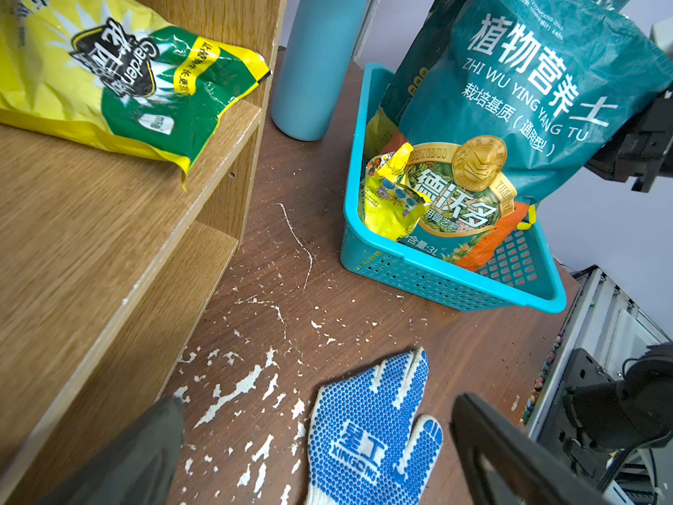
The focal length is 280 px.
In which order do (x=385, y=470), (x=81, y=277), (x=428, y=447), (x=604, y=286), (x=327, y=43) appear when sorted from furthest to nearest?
(x=604, y=286), (x=327, y=43), (x=428, y=447), (x=385, y=470), (x=81, y=277)

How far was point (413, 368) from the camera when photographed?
318 mm

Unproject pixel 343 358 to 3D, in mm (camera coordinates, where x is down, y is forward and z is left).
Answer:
(106, 308, -6)

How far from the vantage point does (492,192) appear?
0.305 m

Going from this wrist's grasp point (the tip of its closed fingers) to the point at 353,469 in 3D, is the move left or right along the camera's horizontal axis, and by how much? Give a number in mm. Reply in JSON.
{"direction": "right", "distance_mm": 22}

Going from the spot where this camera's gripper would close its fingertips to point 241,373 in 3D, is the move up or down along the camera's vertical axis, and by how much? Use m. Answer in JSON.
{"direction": "down", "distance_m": 0.056}

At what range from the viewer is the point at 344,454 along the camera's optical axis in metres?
0.261

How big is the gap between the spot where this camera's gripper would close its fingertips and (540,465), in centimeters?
6.0

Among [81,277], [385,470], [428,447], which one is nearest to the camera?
[81,277]

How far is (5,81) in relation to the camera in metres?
0.101

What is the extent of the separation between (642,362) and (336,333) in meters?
0.311

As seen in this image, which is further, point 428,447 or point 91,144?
point 428,447

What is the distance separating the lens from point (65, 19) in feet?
0.368

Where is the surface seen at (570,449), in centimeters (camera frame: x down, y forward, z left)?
(21.2, 35.4, -26.6)

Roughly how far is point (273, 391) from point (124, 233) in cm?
20.2

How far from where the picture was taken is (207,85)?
16.2cm

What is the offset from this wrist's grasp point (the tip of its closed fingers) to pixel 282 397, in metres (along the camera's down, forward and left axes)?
(0.078, 0.170, 0.043)

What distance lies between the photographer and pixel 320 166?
45.0cm

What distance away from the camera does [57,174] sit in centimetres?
11.4

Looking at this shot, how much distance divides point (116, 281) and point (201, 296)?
0.548 ft

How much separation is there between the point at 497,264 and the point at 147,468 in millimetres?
432

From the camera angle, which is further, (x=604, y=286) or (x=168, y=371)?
(x=604, y=286)

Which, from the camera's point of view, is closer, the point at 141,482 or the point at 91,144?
the point at 141,482

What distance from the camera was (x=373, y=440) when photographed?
27.1 centimetres

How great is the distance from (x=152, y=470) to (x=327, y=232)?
32.2cm

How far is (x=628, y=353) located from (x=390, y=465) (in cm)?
48.6

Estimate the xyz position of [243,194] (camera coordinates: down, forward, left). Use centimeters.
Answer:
(-5.0, 25.4, 8.6)
